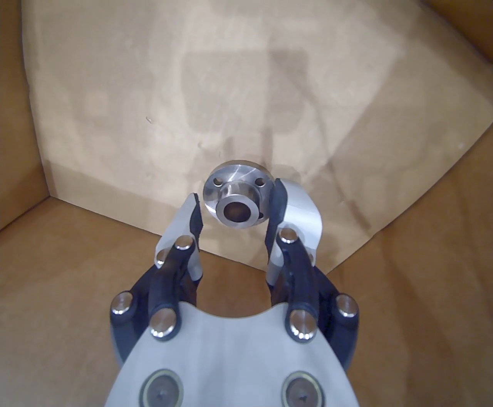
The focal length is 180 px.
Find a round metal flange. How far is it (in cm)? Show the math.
Location: (237, 190)
Edges: (232, 227), (242, 160)
Size in the image = √((242 - 232)² + (227 - 160)²) = 68 px
Real size ≈ 4.6 cm
Depth = focal length · real size / size in the image = 180 · 4.6 / 68 = 12.2 cm
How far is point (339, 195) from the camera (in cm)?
13.5
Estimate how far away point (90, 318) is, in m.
0.117
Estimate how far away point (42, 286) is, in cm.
11.8
